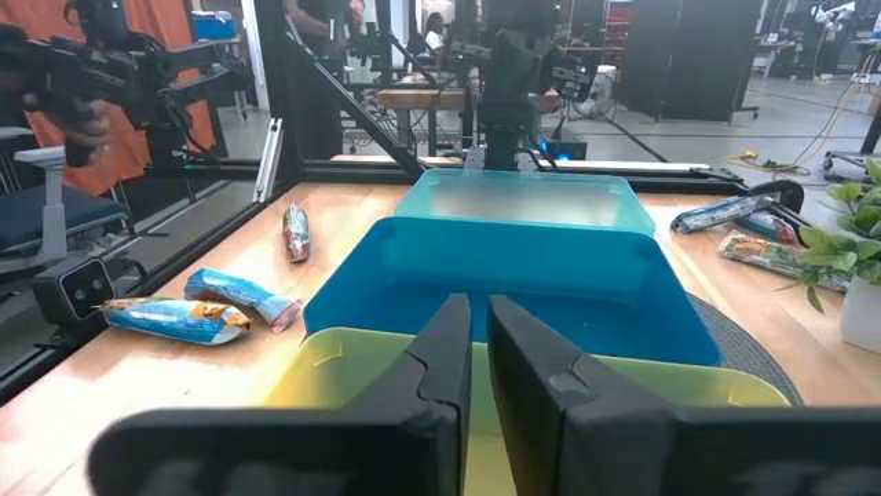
Q1. Which direction, right or left, gets the potted plant @ (840, 254) over to the pale teal plastic bin @ (580, 200)?
A1. left

Q2. The potted plant @ (840, 254) is where the pale teal plastic bin @ (580, 200) needs to go. Does it have to move closer to the camera or farther from the camera?
A2. closer

